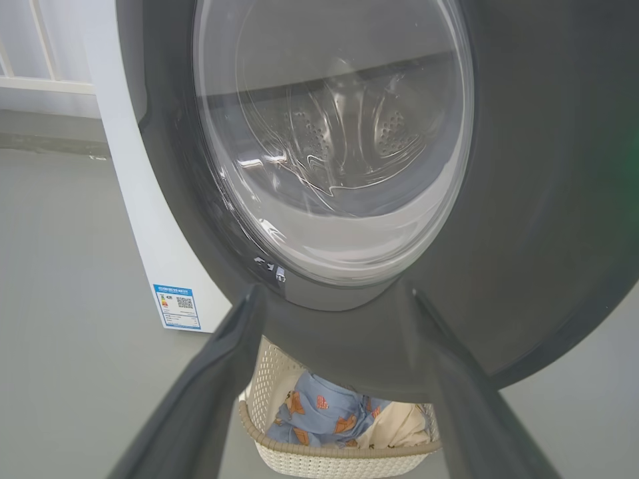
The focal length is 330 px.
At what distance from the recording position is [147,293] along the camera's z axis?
28.17 inches

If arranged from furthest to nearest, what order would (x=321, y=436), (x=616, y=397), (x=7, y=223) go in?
(x=7, y=223) > (x=616, y=397) > (x=321, y=436)

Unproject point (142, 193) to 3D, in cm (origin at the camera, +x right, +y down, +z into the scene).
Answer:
(-24.0, -6.2, 45.9)

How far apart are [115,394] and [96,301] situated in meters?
0.232

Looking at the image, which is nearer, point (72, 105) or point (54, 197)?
point (54, 197)

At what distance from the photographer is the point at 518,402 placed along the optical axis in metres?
0.558

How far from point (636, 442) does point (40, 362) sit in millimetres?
1015

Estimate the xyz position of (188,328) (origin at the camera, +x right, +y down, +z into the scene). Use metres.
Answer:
(-0.240, 0.163, 0.621)

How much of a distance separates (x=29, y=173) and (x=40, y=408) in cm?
94.3

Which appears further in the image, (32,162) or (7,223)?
(32,162)

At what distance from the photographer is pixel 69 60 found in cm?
106.6

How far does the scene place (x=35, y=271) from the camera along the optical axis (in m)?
0.745

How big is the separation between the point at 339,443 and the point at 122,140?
50.1 centimetres

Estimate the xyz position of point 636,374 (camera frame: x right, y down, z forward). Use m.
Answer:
(0.647, 0.279, 0.615)

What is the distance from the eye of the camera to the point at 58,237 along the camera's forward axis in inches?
33.59

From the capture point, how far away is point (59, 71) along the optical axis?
3.576 ft

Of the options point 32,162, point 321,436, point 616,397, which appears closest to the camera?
point 321,436

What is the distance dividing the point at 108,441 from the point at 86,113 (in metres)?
1.276

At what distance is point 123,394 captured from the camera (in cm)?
53.9

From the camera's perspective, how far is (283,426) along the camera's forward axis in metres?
0.492

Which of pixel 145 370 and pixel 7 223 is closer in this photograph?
pixel 145 370

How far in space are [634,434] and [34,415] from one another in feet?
3.181

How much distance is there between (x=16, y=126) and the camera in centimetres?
121.4
